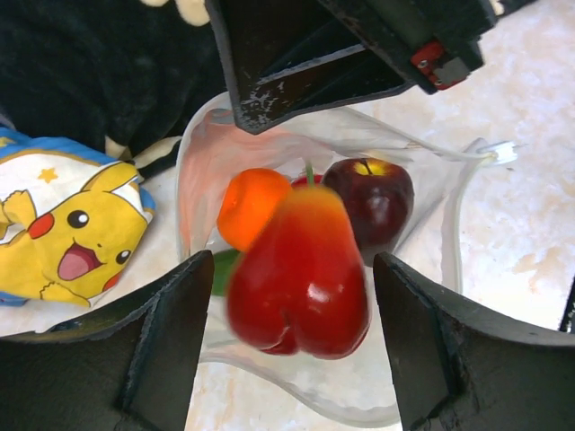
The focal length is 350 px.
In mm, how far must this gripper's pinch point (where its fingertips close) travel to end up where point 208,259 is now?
36

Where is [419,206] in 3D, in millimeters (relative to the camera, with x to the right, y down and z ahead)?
(138, -10, 380)

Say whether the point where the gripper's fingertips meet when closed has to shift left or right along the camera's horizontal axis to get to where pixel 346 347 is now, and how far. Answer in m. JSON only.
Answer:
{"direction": "right", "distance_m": 0.020}

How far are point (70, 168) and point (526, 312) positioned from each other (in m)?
0.468

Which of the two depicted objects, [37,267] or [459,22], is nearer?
[459,22]

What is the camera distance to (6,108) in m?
0.378

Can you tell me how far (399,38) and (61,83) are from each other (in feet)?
1.277

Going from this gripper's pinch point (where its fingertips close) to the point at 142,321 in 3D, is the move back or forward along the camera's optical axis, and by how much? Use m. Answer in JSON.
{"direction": "back", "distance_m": 0.067}

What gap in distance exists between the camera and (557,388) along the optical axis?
50mm

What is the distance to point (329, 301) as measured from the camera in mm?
128

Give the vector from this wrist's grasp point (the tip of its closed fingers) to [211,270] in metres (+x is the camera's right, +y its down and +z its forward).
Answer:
(-0.035, 0.004, 0.000)

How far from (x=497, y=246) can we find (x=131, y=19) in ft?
1.400

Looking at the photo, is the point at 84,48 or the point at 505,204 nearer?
the point at 84,48

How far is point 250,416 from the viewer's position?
0.334 meters

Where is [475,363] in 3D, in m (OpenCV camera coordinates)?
(0.035, 0.028, 0.067)

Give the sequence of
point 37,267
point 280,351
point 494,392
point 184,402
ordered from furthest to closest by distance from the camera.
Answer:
point 37,267 → point 280,351 → point 184,402 → point 494,392

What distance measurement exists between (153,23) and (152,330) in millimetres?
351

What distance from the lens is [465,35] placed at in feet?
0.254

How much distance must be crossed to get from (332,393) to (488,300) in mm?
175

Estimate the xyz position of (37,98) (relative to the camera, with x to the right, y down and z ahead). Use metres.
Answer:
(-0.266, -0.123, 0.362)

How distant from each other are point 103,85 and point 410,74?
368 mm

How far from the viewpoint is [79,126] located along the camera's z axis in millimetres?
380

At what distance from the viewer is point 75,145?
1.213 ft

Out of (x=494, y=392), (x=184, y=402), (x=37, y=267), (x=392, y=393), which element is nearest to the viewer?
(x=494, y=392)

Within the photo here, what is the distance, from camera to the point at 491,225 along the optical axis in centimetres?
36.3

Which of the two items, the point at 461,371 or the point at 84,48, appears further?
the point at 84,48

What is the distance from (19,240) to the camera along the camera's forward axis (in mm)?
344
